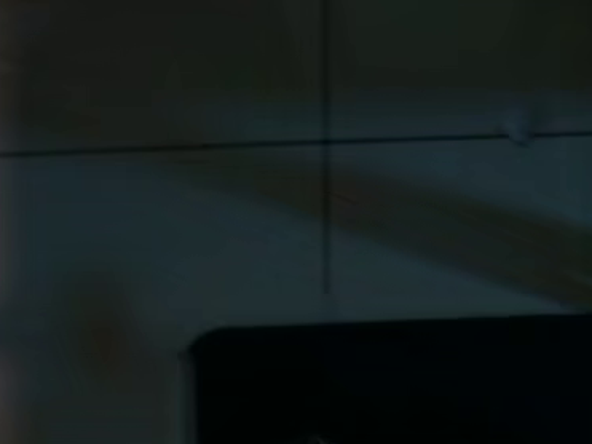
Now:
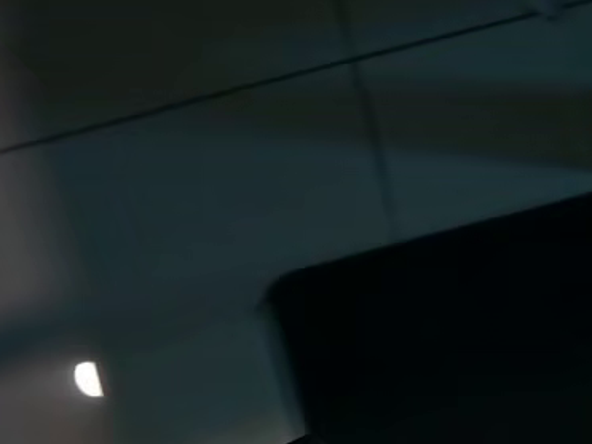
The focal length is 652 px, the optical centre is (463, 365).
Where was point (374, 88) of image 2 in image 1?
[339, 172]
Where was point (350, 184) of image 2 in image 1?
[296, 258]
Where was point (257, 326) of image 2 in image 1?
[176, 375]
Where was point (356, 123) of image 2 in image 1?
[315, 202]
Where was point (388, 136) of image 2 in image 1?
[342, 220]
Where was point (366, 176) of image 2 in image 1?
[313, 254]
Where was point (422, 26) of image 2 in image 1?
[396, 124]
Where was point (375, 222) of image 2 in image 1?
[312, 300]
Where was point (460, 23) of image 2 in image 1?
[433, 129]
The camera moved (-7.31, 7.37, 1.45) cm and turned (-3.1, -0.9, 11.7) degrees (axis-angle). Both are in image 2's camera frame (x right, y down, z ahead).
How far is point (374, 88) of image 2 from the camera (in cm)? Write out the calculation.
Match in image 1: (339, 172)
Lens distortion: small
Without the rotation = (339, 172) rotated by (3.1, 0.9, -11.7) degrees = (307, 163)
Shift in y = 163 - 88 = 75 px
Pixels from centre = 163 - 365 = -202 px
Depth = (focal length · move down - pixels from centre · move ahead) / shift = (652 · 7.37 - (-202) · 1.45) / 75 = (4805.24 - (-292.9)) / 75 = 5098.14 / 75 = 68.0 cm
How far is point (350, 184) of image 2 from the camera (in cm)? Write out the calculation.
Match in image 1: (296, 258)
Lens distortion: small
Without the rotation = (296, 258) rotated by (3.1, 0.9, -11.7) degrees = (283, 258)
Shift in y = 258 - 184 = 74 px
Pixels from centre = 258 - 365 = -107 px
Depth = (focal length · move down - pixels from centre · move ahead) / shift = (652 · 7.37 - (-107) · 1.45) / 74 = (4805.24 - (-155.15)) / 74 = 4960.39 / 74 = 67.0 cm
